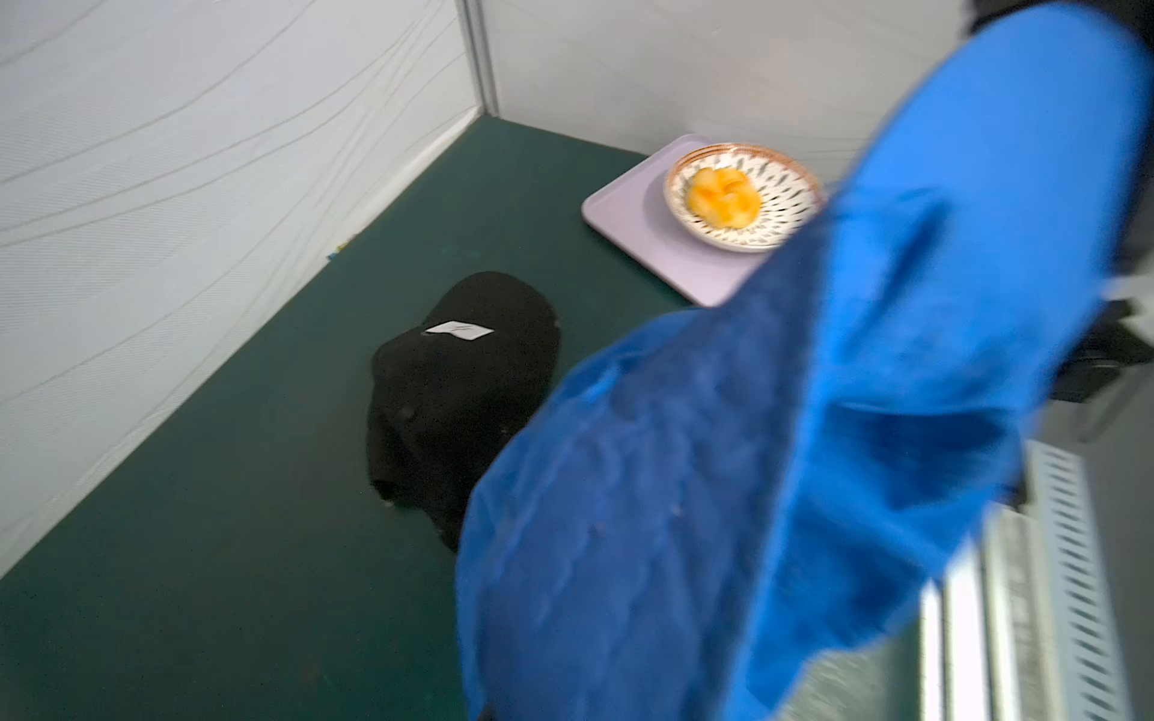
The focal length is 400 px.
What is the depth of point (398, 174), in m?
0.63
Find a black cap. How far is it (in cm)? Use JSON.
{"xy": [463, 374], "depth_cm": 35.3}
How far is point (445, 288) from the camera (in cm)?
51.3
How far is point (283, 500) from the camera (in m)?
0.38
